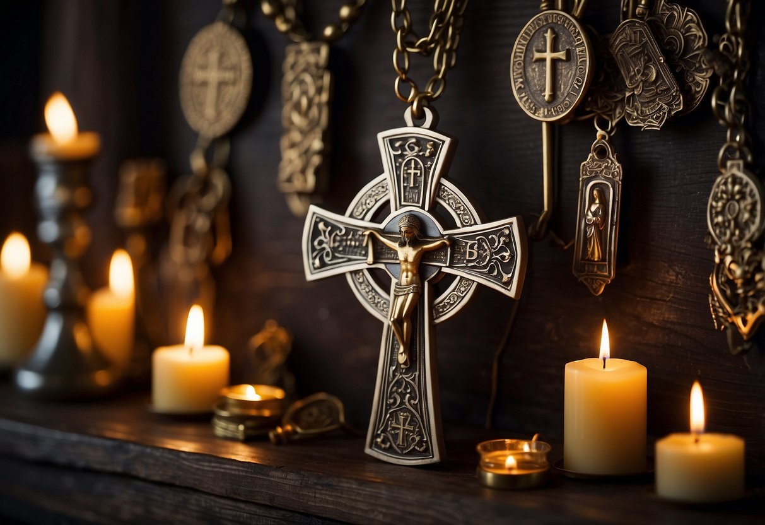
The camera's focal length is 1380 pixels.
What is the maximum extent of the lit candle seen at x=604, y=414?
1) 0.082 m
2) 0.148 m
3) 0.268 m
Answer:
1
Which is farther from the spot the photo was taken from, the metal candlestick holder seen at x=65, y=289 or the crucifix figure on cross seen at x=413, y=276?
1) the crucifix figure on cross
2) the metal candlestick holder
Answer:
2
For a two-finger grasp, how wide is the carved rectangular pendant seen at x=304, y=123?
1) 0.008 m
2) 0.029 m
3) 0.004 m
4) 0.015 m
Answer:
2
